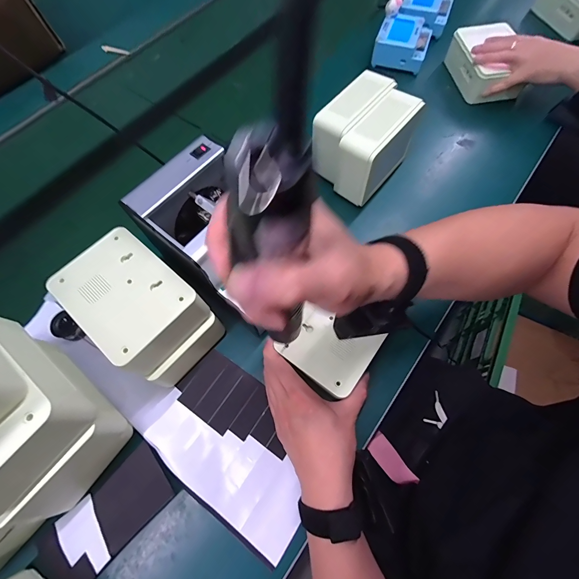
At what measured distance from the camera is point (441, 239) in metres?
0.263

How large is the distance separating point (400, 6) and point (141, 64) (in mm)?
535

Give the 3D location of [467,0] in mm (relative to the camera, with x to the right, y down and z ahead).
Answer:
(460, -748, 768)

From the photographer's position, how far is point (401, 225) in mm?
471

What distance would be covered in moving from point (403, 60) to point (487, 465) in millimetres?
688

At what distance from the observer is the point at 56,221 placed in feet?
1.931

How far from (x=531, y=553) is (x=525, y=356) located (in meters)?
0.818

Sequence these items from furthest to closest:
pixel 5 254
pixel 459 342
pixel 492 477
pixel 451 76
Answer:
pixel 459 342, pixel 451 76, pixel 5 254, pixel 492 477

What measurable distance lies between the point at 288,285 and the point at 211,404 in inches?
11.30

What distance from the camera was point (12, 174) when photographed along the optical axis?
0.546 metres

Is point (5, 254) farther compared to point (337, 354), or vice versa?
point (5, 254)

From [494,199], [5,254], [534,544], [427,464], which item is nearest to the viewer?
[534,544]

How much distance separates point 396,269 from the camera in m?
0.217

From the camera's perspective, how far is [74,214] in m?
0.609

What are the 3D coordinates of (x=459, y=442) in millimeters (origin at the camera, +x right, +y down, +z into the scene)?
(224, 202, 392)

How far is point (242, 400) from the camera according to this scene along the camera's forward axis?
1.223ft

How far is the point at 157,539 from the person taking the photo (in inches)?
12.58

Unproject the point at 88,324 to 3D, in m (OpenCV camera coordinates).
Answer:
(-0.200, 0.034, 0.296)

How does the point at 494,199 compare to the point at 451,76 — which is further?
the point at 451,76

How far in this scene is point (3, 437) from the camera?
0.689 ft

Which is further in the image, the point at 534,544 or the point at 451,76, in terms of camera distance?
the point at 451,76

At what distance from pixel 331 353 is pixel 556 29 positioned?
33.23 inches

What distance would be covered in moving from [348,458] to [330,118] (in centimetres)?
41.8
